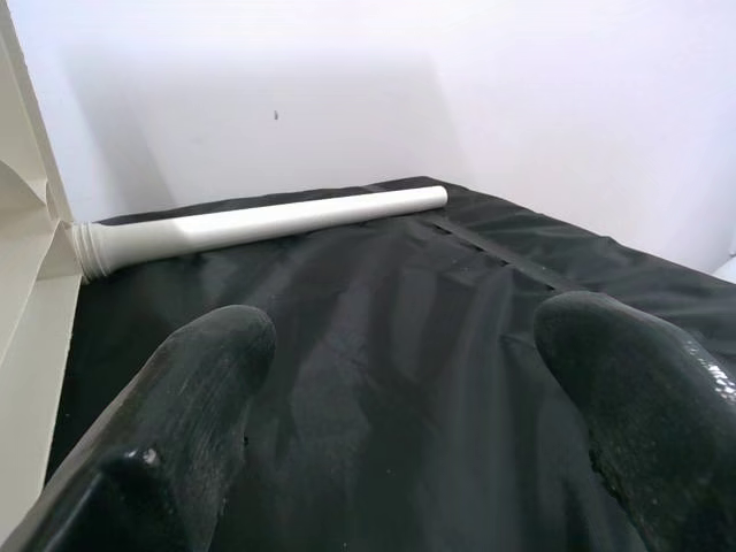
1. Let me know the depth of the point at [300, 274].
The z-distance from the camera to the point at [300, 274] is 37.1 cm.
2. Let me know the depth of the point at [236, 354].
The z-distance from the camera to the point at [236, 354] is 7.9 cm.
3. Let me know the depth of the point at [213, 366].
The z-distance from the camera to the point at [213, 366] is 7.3 cm.
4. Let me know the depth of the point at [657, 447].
The z-distance from the camera to the point at [657, 447] is 6.6 cm.
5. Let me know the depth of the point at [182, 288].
The z-distance from the camera to the point at [182, 288] is 35.7 cm.
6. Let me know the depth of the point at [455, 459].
The z-distance from the camera to the point at [455, 459] is 18.4 cm.
